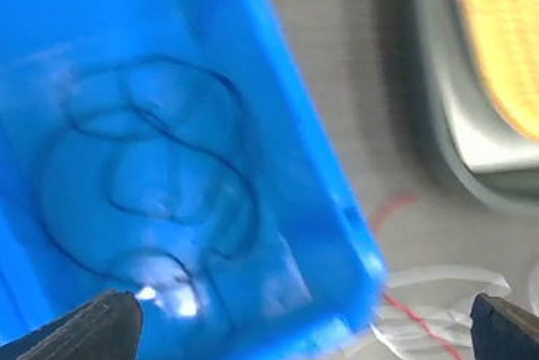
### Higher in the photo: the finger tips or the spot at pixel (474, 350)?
The finger tips are higher in the photo.

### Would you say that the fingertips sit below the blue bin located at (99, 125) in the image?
Yes.

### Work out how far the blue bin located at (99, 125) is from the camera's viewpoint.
The depth is 0.340 m.

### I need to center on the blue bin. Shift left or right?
For the blue bin, it's left.

